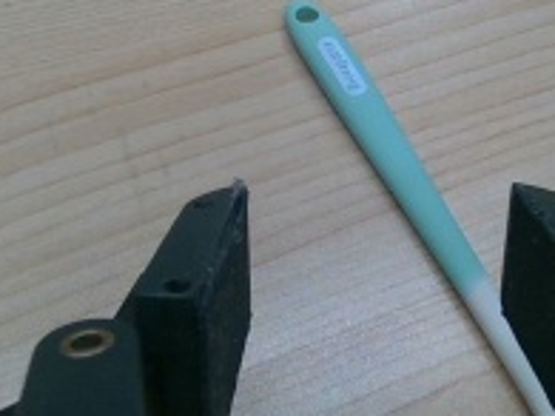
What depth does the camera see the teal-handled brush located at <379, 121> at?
17.8 centimeters
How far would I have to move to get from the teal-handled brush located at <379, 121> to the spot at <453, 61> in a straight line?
4.2 centimeters
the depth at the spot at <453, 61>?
19.9 centimeters
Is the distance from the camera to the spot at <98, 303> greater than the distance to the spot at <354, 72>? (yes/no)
no
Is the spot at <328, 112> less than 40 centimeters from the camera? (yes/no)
yes
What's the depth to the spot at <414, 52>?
20.1 centimeters
